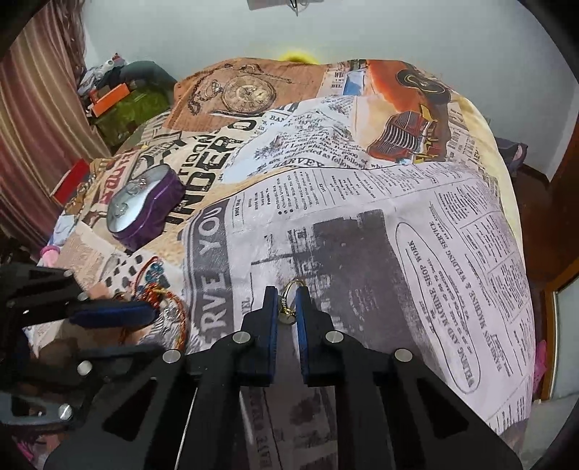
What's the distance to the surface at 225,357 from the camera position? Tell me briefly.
Somewhere near 2.6 inches.
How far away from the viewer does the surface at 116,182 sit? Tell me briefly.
About 11.0 inches from the camera.
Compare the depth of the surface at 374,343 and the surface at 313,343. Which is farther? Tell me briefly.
It would be the surface at 374,343.
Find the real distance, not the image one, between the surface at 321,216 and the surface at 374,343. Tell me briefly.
Roughly 3.5 inches.
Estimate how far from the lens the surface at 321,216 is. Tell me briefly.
Maybe 6.0 inches.
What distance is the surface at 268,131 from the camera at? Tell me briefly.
Its depth is about 10.8 inches.
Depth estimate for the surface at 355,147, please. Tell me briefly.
Roughly 8.6 inches.
